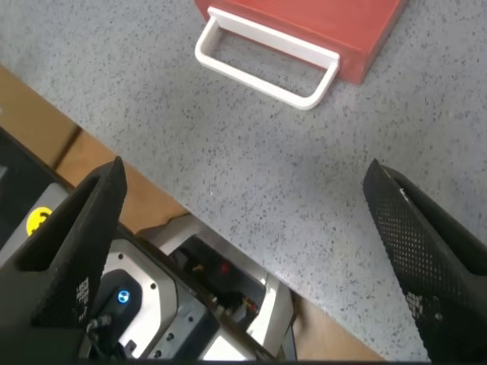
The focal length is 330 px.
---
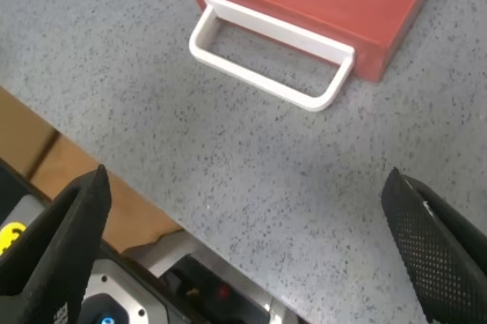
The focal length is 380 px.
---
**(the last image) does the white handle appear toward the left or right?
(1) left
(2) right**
(2)

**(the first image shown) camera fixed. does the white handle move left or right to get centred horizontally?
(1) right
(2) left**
(2)

